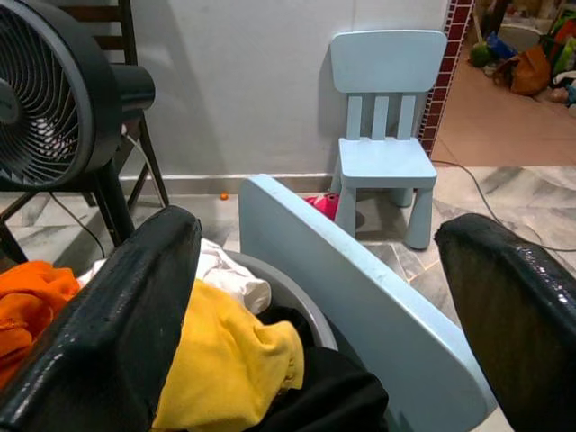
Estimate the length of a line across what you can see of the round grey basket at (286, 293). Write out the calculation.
Actual size ≈ 3.4 cm
Endpoints: (275, 305), (296, 284)
Size in pixels = √((296 - 275)² + (305 - 284)²) = 30 px
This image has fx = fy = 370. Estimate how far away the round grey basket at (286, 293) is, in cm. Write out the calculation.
Depth = focal length · actual size / size in pixels = 370 · 3.4 / 30 = 41.9 cm
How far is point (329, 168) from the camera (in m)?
1.497
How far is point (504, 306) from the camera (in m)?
0.074
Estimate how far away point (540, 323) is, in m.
0.064
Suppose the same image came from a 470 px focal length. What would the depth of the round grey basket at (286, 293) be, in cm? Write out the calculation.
Depth = focal length · actual size / size in pixels = 470 · 3.4 / 30 = 53.3 cm
